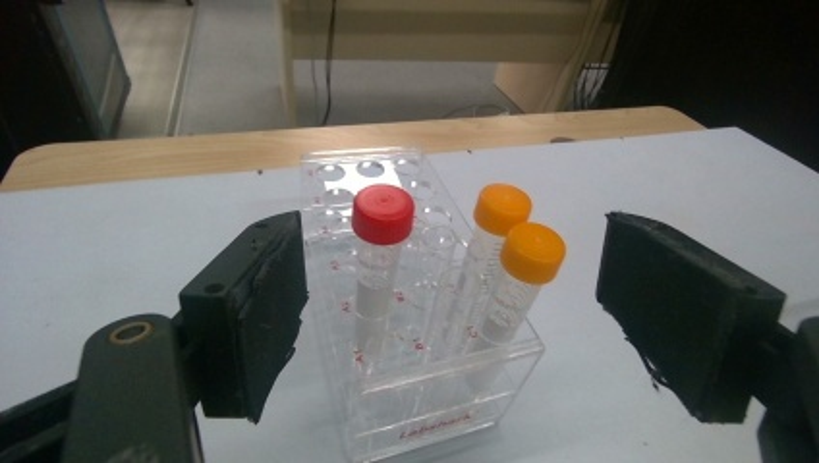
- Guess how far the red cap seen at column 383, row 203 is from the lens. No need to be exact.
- About 0.14 metres.
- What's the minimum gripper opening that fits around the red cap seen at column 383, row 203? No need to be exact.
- About 0.02 metres.
